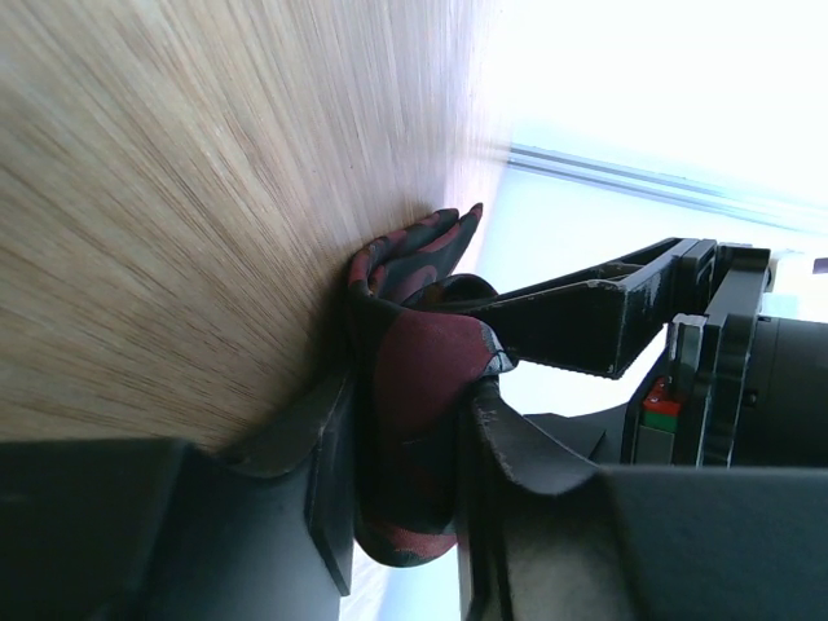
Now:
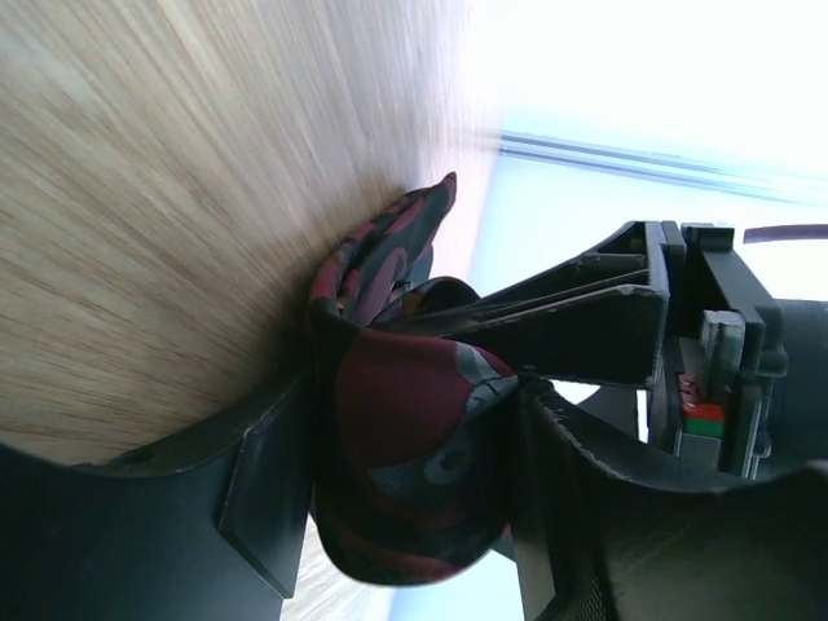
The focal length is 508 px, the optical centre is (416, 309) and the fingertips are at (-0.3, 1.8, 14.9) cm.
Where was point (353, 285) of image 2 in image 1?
[380, 278]
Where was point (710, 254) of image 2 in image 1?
[738, 272]
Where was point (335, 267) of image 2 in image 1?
[366, 257]
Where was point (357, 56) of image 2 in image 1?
[406, 39]
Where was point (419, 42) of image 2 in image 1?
[457, 36]
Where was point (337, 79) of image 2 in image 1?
[387, 59]
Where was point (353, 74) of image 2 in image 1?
[401, 57]
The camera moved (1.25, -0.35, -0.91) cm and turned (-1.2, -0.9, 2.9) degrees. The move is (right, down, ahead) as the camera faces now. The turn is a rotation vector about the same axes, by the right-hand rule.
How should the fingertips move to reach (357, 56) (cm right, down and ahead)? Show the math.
Match in image 1: (406, 39)
Lens distortion: small
Without the rotation = (406, 39) rotated by (1.2, 0.9, -2.9) degrees = (400, 26)
Shift in x = 400 − 357 = 43 px
Pixels from centre = 400 − 416 = -16 px
Depth = (focal length × move right − pixels from centre × move ahead) / shift = (508 × 1.25 − (-16) × (-0.91)) / 43 = (635 − 14.56) / 43 = 620.44 / 43 = 14.4 cm
Right of the camera = (x − centre x) × depth / focal length = (357 − 416) × 14.4 / 508 = -1.7 cm
Down from the camera = (y − centre y) × depth / focal length = (56 − 309) × 14.4 / 508 = -7.2 cm
Offset = (right, down, depth) − fingertips = (-1.7, -7.2, 14.4) − (-0.3, 1.8, 14.9) = (-1.4, -9.0, -0.5) cm
Between the fingers? no
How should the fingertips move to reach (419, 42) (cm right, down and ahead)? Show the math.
Match in image 1: (457, 36)
Lens distortion: small
Without the rotation = (457, 36) rotated by (1.2, 0.9, -2.9) degrees = (451, 20)
Shift in x = 451 − 419 = 32 px
Pixels from centre = 451 − 416 = 35 px
Depth = (focal length × move right − pixels from centre × move ahead) / shift = (508 × 1.25 − 35 × (-0.91)) / 32 = (635 − (-31.85)) / 32 = 666.85 / 32 = 20.8 cm
Right of the camera ≈ 0.2 cm
Down from the camera ≈ -11.1 cm
Offset = (right, down, depth) − fingertips = (0.2, -11.1, 20.8) − (-0.3, 1.8, 14.9) = (0.5, -12.9, 5.9) cm
Between the fingers? no
